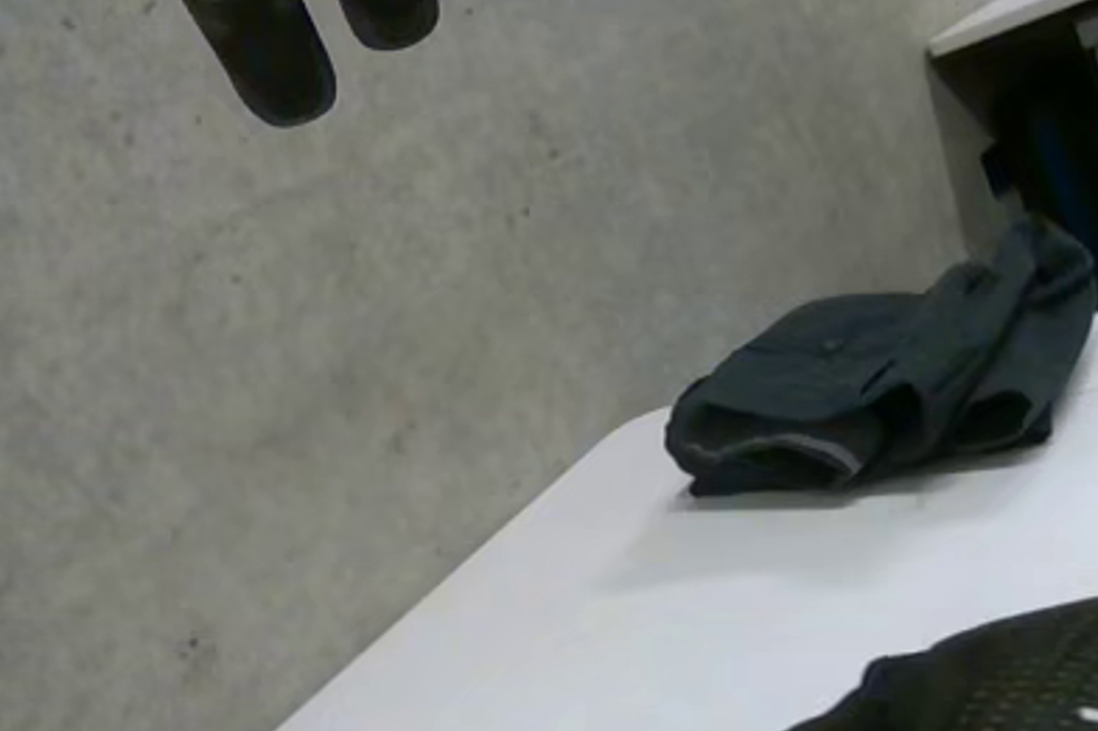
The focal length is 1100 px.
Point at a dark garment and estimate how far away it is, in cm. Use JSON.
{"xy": [861, 387], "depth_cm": 62.0}
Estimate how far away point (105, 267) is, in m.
0.665
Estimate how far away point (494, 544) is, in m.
0.847
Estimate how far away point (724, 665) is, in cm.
53.2
